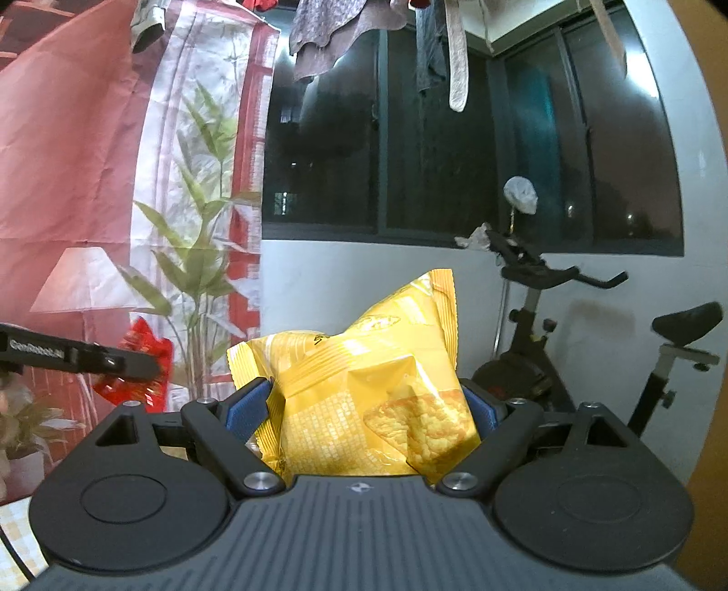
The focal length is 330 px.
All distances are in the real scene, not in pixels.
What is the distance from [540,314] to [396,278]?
669mm

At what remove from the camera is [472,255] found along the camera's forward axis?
149.8cm

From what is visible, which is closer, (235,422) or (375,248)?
(235,422)

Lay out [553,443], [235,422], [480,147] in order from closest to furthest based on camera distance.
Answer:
[553,443] → [235,422] → [480,147]

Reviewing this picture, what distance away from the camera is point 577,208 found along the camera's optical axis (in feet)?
4.260

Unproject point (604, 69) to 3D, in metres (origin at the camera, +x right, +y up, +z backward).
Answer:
(1.114, 1.048, -0.958)

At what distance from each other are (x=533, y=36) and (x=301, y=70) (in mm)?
1401

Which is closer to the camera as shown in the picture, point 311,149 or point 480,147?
point 311,149

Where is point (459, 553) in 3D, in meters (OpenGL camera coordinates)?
(0.015, -0.037, -0.038)

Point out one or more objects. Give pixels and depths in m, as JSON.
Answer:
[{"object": "puffy yellow foil chip bag", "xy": [364, 391], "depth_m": 0.104}]

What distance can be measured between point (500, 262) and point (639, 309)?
2.438 ft

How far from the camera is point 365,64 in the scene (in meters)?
1.360

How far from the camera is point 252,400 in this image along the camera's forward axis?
10.8cm

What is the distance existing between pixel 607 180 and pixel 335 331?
4.347 ft

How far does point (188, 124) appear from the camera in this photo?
63.3 cm

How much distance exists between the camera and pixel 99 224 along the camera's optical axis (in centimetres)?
48.9

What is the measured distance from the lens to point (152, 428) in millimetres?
69

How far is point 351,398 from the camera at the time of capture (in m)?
0.104
